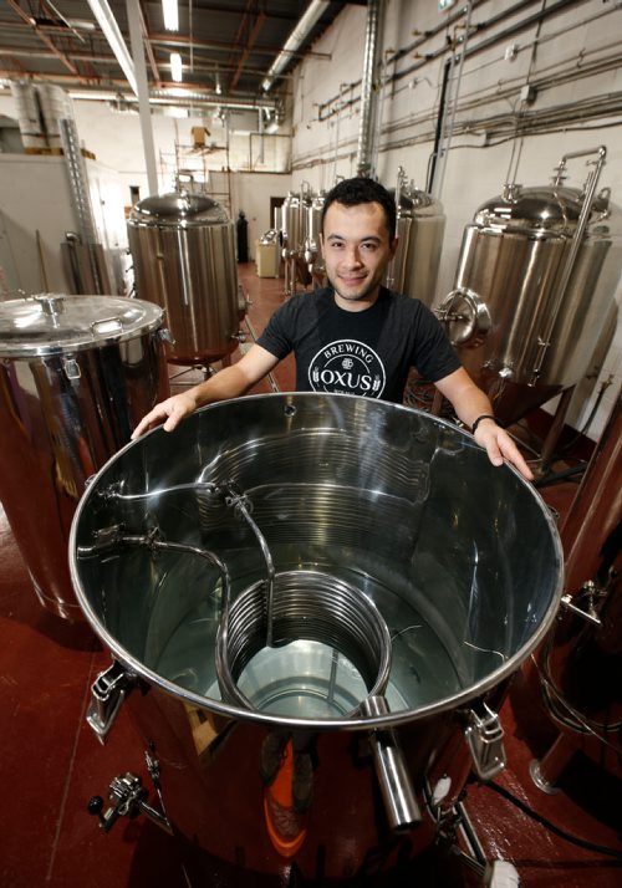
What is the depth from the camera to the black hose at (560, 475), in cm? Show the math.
Edge pixels: (534, 484), (586, 468)
Physical span parallel to the image plane: about 27.6 cm
Span in pixels = sqrt((586 - 534)^2 + (484 - 468)^2) = 54 px
Focal length: about 440 px
Distance = focal length * physical span / span in pixels = 440 * 27.6 / 54 = 224.9 cm
